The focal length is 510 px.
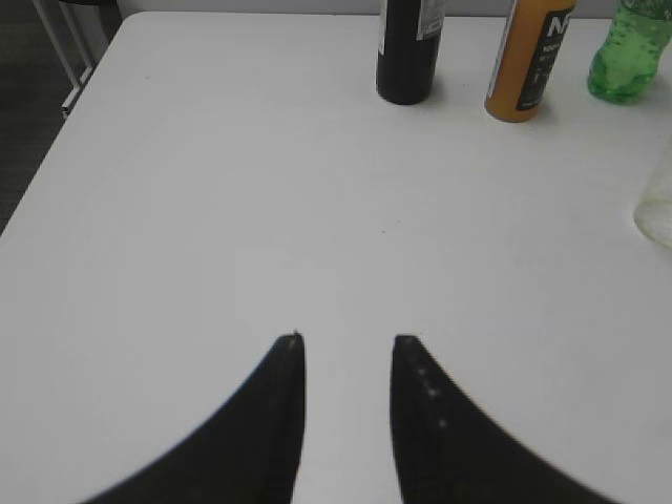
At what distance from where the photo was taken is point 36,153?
5.470ft

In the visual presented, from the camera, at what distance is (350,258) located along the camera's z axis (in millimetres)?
419

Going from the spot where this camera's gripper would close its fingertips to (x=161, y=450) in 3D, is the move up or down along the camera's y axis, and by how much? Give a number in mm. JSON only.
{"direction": "down", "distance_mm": 101}

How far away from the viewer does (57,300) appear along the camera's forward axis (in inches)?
15.41

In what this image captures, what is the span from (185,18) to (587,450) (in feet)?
2.085

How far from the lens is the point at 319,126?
52.7 centimetres

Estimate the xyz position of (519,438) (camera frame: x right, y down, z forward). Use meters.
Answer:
(0.115, 0.128, 0.331)

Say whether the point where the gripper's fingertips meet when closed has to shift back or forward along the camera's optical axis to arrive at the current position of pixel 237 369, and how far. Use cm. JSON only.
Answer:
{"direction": "forward", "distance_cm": 23.8}

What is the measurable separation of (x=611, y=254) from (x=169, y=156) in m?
0.402

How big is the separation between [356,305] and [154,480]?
329 millimetres

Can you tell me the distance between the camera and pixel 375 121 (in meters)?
0.533

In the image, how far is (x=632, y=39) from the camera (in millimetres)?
504

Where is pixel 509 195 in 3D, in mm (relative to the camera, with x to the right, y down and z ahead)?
(154, -37, 467)

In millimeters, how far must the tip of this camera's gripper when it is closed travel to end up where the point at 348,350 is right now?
252

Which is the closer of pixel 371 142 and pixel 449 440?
pixel 449 440

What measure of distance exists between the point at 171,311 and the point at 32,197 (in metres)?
0.186

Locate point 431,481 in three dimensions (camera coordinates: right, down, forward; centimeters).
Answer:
(1.3, 3.6, 7.6)

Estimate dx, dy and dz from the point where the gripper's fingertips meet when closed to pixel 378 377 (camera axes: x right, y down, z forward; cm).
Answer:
(2.5, 6.4, 23.5)

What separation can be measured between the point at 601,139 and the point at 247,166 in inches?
13.83

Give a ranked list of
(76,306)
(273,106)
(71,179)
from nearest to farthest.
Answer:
(76,306) < (71,179) < (273,106)

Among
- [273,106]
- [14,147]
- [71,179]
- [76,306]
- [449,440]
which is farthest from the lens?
[14,147]

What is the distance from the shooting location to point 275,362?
102 mm

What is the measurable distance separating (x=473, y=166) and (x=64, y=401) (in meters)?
0.384

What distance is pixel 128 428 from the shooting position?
0.332m

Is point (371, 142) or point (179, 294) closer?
point (179, 294)

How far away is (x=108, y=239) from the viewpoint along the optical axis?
42.9 cm

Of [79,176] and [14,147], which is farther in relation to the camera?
[14,147]
